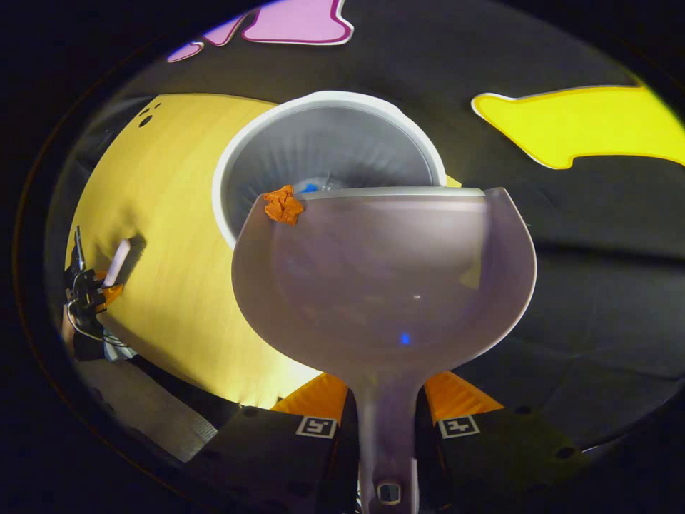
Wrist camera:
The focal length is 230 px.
pixel (x=277, y=421) camera depth: 2.5 inches
pixel (x=193, y=254) ↔ pixel (x=325, y=320) distance: 12.7 inches
the dustpan at (x=384, y=279) to pixel (x=297, y=214) dist: 3.8 inches
